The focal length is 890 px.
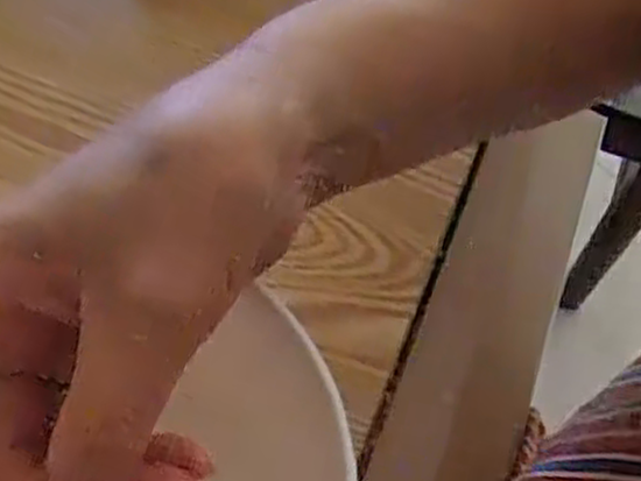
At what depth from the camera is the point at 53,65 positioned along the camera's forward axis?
46.9 cm

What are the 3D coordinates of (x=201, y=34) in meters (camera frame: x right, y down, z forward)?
(-0.067, -0.115, 0.488)

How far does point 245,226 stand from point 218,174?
14 mm

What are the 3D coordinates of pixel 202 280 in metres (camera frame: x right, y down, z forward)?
(-0.029, 0.009, 0.213)

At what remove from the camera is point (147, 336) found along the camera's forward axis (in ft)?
0.693

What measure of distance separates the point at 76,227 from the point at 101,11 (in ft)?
1.037

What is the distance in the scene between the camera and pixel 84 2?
49.1 centimetres

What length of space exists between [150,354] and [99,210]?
0.037 m

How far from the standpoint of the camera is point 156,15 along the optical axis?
48.8 cm

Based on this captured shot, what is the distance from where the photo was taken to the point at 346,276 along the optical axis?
42.2cm

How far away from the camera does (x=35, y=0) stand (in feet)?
1.627

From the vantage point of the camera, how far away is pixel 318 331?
0.408 metres

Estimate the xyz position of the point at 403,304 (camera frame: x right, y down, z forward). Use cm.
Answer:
(3.8, 2.9, 41.7)

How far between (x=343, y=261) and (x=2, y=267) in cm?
23.4

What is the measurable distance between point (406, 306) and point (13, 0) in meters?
0.284

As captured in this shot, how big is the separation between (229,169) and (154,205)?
0.021m

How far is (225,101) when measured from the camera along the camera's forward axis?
0.222 metres

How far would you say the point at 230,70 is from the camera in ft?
0.747
